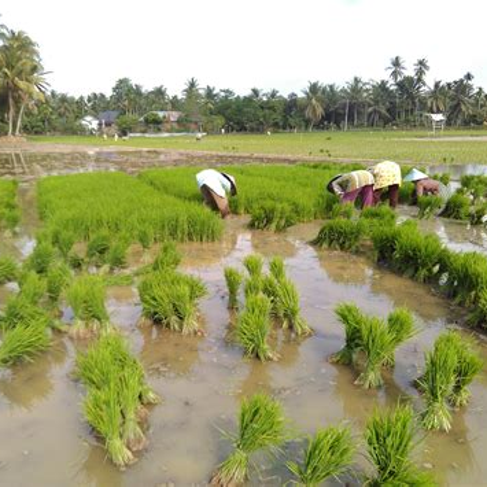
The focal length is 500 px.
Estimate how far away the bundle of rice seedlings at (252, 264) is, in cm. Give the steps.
Edge pixels: (253, 253), (253, 276)
Actual size ≈ 21.5 cm
Apparent size = 276 - 253 = 23 px
Depth = focal length · actual size / apparent size = 500 · 21.5 / 23 = 467.4 cm
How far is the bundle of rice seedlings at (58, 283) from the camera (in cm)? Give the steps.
Edge pixels: (67, 264), (48, 296)
Actual size ≈ 32.9 cm
Apparent size = √((67 - 48)² + (296 - 264)²) = 37 px
Depth = focal length · actual size / apparent size = 500 · 32.9 / 37 = 444.6 cm
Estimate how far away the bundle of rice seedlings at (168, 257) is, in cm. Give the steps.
Edge pixels: (166, 241), (166, 269)
Actual size ≈ 28.6 cm
Apparent size = 269 - 241 = 28 px
Depth = focal length · actual size / apparent size = 500 · 28.6 / 28 = 510.7 cm
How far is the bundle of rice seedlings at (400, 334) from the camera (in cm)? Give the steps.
Edge pixels: (393, 309), (393, 365)
Actual size ≈ 36.5 cm
Apparent size = 365 - 309 = 56 px
Depth = focal length · actual size / apparent size = 500 · 36.5 / 56 = 325.9 cm
